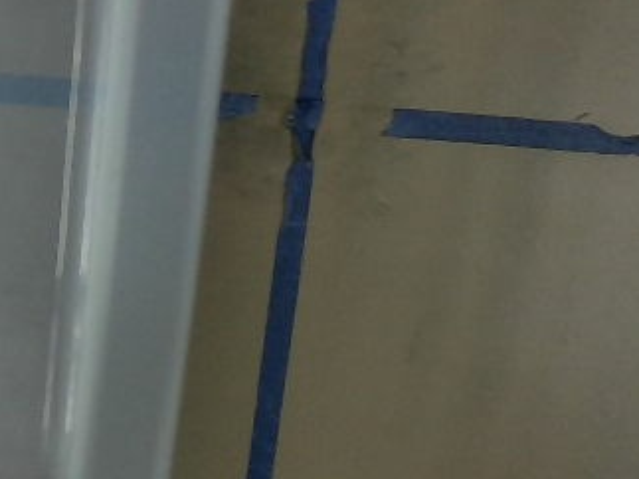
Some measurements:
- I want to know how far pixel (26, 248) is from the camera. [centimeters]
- 30.8 cm.
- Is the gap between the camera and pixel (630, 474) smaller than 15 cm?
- Nope.
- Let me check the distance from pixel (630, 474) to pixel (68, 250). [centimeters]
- 23.7 cm.
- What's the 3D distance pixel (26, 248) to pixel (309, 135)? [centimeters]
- 10.4 cm.
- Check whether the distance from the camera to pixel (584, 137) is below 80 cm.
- Yep.
